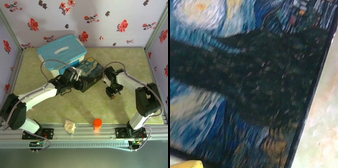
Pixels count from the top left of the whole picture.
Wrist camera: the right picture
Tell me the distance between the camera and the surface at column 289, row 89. Approximately 15.5 centimeters.
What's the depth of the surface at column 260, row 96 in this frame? Approximately 15.0 centimeters.
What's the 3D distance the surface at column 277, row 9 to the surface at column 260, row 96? Approximately 6.3 centimeters.
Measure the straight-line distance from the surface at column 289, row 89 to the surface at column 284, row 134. Approximately 2.8 centimeters.
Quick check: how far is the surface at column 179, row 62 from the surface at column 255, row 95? Approximately 4.9 centimeters.
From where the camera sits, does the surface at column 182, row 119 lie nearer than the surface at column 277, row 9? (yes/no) Yes.
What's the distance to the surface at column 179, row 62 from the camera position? Approximately 14.7 centimeters.
